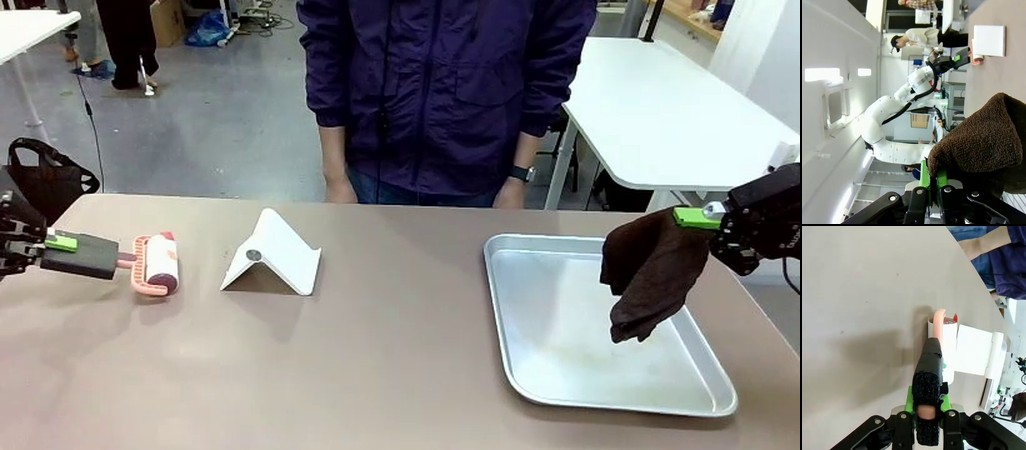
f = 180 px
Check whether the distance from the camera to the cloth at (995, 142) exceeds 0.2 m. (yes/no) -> no
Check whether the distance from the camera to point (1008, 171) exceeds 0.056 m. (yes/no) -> yes
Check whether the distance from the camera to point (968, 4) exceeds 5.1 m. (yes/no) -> no
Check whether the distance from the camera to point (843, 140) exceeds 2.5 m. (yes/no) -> yes
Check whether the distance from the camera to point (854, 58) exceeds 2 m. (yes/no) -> yes
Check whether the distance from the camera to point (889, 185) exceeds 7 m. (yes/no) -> no
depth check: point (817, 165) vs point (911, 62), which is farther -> point (911, 62)
